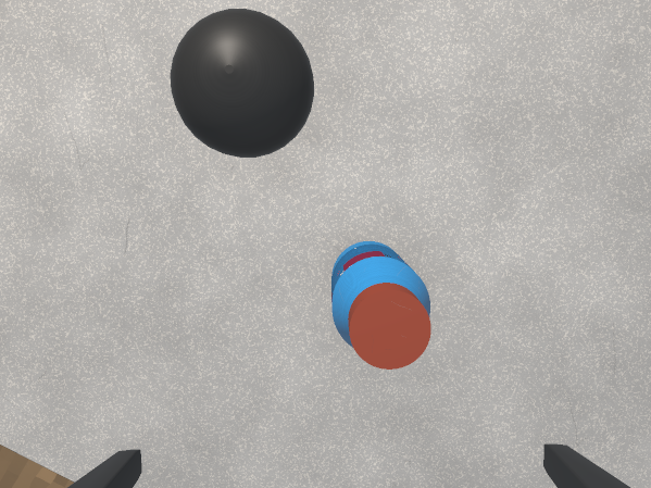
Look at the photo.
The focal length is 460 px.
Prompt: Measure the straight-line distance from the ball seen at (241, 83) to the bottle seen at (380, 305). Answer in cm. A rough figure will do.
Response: 11

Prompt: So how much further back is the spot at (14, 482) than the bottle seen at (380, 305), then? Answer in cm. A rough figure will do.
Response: 112

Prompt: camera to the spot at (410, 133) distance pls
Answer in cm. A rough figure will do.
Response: 26

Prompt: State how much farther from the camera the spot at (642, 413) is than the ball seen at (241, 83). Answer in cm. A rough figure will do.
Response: 8

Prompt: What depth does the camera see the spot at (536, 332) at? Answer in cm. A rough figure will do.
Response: 27

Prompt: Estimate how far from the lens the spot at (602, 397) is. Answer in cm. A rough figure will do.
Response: 27

